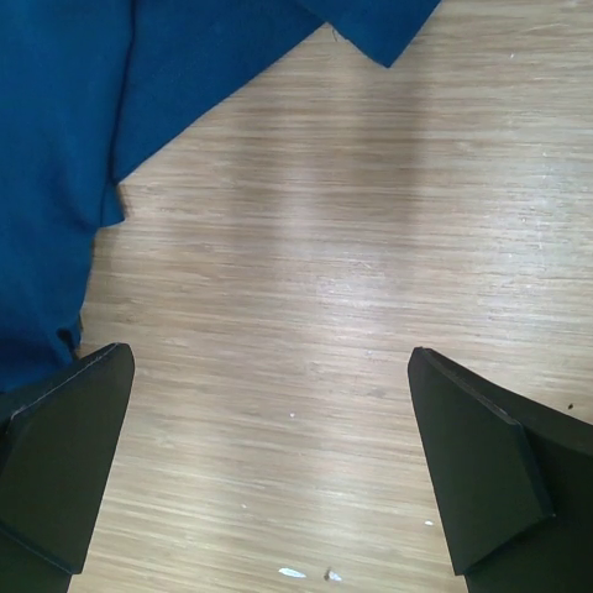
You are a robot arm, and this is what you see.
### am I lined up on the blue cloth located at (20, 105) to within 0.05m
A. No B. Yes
A.

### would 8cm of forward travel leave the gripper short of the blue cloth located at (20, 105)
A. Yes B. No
A.

